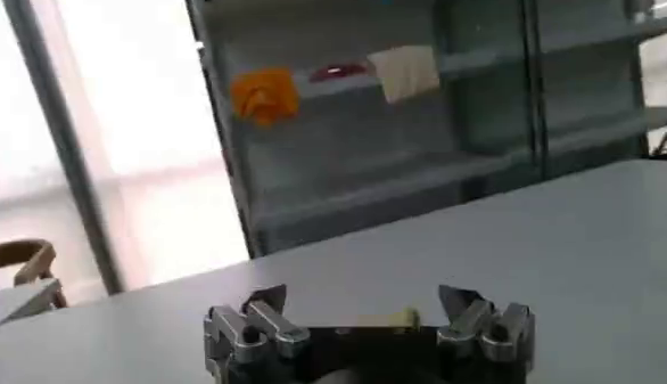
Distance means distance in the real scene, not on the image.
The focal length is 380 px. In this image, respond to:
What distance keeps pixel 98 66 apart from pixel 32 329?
4.434ft

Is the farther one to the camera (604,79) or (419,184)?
(604,79)

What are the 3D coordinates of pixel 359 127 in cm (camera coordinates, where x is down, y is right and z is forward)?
(-26.5, 10.5, 154.6)

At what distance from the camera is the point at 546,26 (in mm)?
1628

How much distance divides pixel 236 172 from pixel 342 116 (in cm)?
62.1

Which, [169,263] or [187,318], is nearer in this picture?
[187,318]

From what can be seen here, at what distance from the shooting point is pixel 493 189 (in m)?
1.566

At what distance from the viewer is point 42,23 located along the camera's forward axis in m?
1.496

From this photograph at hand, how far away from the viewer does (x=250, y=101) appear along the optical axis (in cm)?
109.1

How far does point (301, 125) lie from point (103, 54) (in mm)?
862

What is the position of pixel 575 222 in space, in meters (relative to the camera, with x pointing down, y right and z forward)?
(0.042, 0.332, 0.506)

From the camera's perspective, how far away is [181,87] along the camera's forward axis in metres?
1.597

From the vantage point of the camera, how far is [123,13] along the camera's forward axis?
1523mm

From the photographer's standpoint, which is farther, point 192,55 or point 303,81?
point 192,55

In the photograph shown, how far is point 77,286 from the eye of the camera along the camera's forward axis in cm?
169.7

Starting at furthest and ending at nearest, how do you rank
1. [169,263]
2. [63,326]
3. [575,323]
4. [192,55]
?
1. [169,263]
2. [192,55]
3. [63,326]
4. [575,323]

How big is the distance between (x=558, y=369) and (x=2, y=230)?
207.1 centimetres

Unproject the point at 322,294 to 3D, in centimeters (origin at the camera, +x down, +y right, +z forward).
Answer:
(12.5, -1.3, 45.5)

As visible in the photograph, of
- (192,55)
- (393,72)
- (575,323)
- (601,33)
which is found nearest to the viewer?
(575,323)

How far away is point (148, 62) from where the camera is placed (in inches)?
61.64

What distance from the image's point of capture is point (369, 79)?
1.175m

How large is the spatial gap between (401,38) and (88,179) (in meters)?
1.450

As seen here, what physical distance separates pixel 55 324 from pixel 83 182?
129.0 cm
